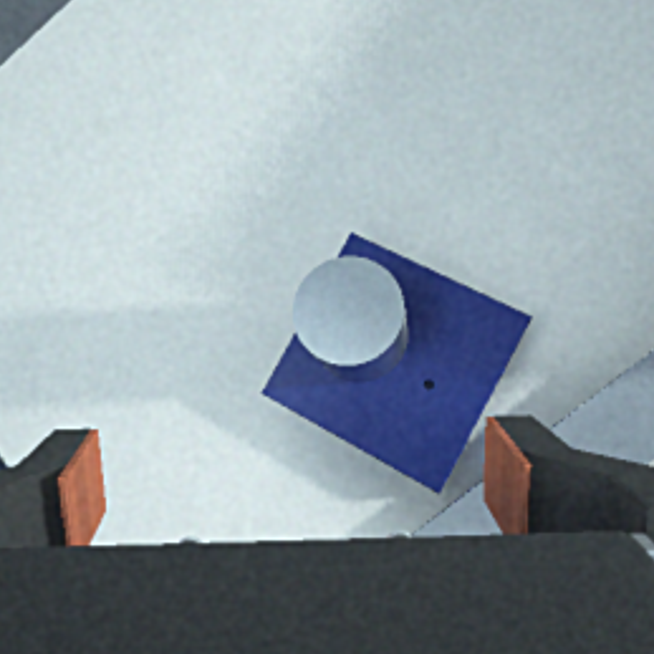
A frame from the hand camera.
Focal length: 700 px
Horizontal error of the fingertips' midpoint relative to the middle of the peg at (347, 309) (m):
0.057 metres
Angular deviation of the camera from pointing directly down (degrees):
14 deg
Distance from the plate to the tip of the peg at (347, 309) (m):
0.046 metres
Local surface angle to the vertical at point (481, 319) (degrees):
90 deg
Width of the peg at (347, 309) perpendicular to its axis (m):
0.040 metres
